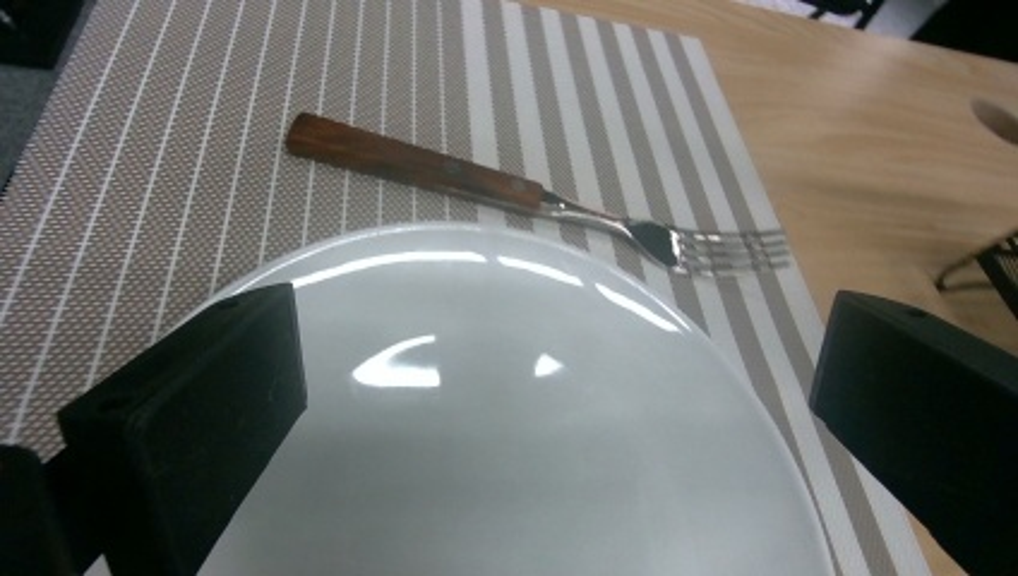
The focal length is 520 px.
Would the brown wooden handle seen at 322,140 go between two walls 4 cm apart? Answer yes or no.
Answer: yes
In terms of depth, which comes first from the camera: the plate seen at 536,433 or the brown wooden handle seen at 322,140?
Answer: the plate
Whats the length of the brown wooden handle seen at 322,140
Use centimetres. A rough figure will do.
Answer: approx. 10 cm
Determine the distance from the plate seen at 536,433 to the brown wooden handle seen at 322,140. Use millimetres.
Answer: approx. 132 mm
